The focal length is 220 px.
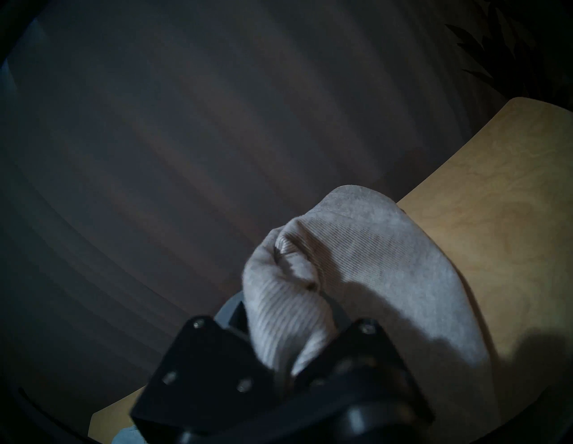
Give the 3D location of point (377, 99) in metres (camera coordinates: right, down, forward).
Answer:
(0.312, -0.399, 0.673)

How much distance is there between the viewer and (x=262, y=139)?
0.684 metres

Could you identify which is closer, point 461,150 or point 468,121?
point 461,150

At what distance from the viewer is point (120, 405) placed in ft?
1.204

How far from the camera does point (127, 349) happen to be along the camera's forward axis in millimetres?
1001

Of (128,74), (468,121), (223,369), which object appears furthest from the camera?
(468,121)

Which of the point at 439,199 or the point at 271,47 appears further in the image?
the point at 271,47

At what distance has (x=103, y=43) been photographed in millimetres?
483

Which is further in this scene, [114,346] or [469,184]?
[114,346]

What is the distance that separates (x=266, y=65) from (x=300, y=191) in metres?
0.409

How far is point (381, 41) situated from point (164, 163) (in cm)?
79.9

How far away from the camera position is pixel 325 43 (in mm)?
582

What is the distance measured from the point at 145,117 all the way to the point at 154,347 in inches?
42.54

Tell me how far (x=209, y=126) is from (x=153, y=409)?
71.5 centimetres

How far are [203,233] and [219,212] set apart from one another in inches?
4.28

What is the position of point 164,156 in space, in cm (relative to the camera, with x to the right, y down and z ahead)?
(-38.1, -20.5, 66.6)

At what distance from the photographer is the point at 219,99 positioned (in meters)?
0.615

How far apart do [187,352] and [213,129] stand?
2.278 feet

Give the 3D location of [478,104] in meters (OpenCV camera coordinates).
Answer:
(0.788, -0.470, 0.712)

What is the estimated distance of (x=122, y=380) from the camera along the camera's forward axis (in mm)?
1119

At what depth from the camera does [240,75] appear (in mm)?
593

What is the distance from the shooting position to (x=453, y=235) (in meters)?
0.192

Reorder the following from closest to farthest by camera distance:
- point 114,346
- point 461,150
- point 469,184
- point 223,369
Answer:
point 223,369 → point 469,184 → point 461,150 → point 114,346
